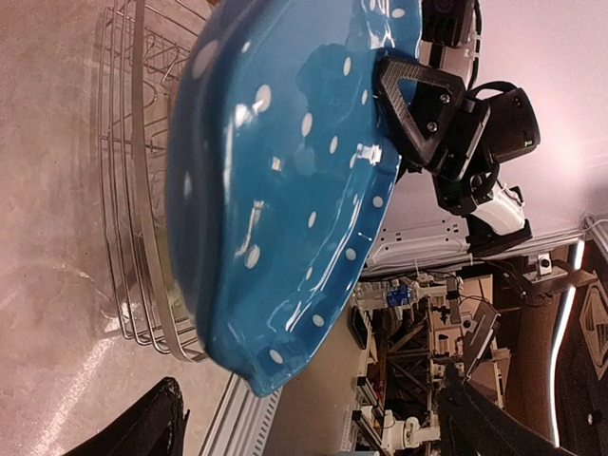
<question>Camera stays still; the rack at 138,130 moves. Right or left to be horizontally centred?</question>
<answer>right</answer>
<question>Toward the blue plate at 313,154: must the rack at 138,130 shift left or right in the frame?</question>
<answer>right</answer>
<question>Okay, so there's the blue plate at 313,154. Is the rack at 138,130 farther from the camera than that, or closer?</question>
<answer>farther</answer>
